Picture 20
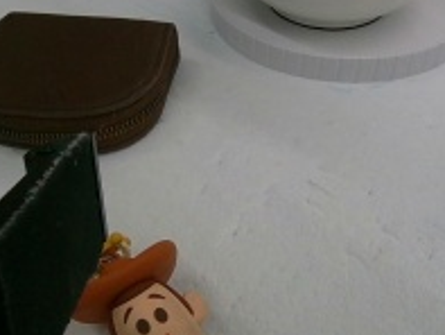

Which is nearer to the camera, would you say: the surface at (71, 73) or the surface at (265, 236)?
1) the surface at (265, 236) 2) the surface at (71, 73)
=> 1
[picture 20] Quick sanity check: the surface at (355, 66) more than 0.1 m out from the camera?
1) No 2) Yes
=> 2
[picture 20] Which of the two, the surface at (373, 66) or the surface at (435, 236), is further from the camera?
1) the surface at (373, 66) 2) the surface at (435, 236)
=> 1
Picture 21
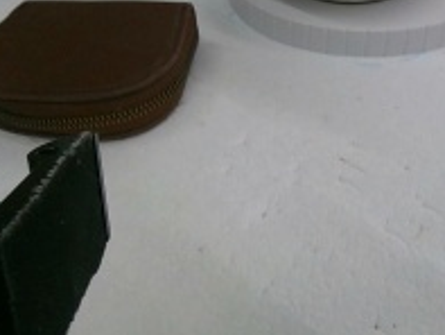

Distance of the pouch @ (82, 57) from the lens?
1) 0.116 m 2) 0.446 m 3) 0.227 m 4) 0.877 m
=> 3
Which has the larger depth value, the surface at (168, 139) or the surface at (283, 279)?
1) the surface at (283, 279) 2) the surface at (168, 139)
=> 2
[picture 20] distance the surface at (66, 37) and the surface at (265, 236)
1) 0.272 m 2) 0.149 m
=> 2
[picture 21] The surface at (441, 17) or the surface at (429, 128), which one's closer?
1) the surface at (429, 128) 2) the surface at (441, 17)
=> 1
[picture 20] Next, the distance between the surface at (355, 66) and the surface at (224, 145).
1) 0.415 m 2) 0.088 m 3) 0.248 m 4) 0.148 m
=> 2
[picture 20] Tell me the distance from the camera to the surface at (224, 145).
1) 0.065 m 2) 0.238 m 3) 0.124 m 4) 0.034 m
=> 2
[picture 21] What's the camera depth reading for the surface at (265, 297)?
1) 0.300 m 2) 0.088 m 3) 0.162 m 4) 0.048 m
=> 3
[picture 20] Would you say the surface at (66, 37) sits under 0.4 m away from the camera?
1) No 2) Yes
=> 2
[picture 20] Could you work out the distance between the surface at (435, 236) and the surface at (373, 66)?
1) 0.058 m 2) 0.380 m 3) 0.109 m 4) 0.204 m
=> 3
